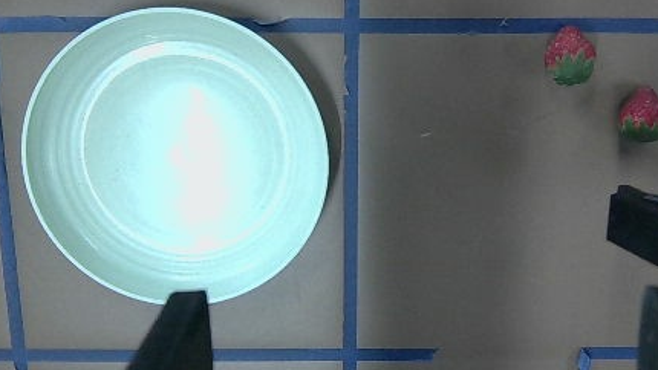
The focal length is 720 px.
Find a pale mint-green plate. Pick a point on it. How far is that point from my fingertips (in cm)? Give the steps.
Where the fingertips would meet: at (423, 308), depth ≈ 15.9 cm
Pale mint-green plate: at (178, 149), depth ≈ 47.3 cm
Forward = object depth - fingertip depth = 47.3 - 15.9 = 31.4 cm
Right of the fingertips ≈ -13.9 cm
Down from the fingertips ≈ -2.9 cm
Distance = sqrt(forward^2 + right^2 + down^2) = sqrt(31.4^2 + (-13.9)^2 + (-2.9)^2) = 34.5 cm
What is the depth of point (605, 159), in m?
0.485
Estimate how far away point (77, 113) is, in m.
0.463
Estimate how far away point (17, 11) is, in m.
0.460
